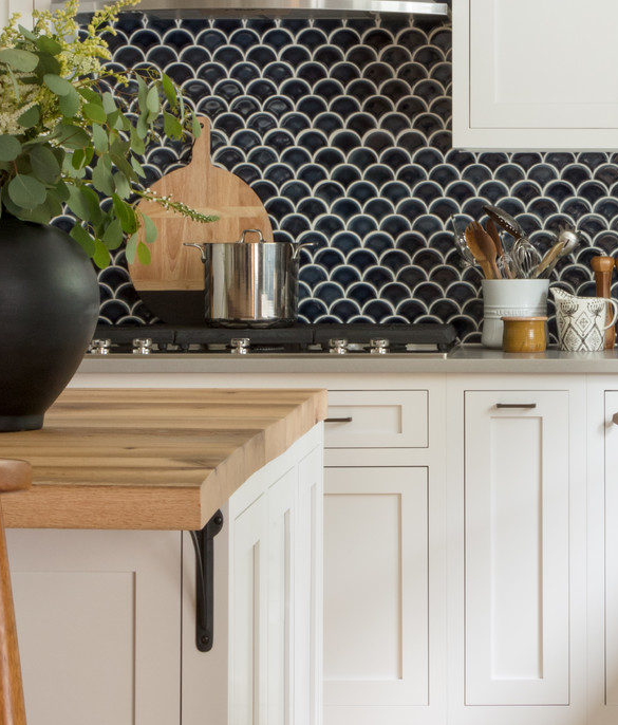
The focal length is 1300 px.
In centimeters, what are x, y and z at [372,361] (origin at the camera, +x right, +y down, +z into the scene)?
(14, 0, 299)

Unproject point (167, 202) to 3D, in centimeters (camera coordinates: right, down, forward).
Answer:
(-18, -20, 162)

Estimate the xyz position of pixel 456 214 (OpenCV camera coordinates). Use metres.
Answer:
(0.41, -0.41, 3.63)

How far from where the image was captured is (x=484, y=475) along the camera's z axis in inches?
120

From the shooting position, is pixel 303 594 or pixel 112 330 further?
pixel 112 330

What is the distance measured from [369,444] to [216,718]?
1.83 m

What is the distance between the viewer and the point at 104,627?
4.07 feet

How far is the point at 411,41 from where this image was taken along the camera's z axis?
3.61 metres

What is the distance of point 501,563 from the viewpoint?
3052 mm

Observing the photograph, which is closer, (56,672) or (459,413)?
(56,672)

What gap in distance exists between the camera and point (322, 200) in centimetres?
364

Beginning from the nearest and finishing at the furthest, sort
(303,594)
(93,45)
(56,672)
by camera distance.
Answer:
1. (56,672)
2. (93,45)
3. (303,594)

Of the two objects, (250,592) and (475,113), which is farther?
(475,113)

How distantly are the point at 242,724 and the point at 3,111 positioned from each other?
0.69 meters

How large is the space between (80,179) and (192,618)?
0.56 metres

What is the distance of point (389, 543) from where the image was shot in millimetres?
3057

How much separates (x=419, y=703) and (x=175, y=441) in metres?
1.87

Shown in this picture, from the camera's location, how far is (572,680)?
306 cm

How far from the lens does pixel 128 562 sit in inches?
48.7

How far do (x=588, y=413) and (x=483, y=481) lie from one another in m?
0.29

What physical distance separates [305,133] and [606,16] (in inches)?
33.8

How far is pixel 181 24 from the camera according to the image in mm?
3641

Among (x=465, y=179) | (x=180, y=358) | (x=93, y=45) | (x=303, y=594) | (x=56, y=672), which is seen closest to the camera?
(x=56, y=672)
